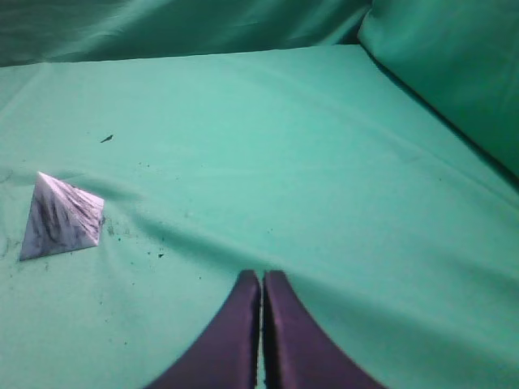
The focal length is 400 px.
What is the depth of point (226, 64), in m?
0.537
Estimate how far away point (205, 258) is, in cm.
29.2
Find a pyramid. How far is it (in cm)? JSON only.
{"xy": [59, 217], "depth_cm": 32.1}
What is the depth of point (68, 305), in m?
0.267
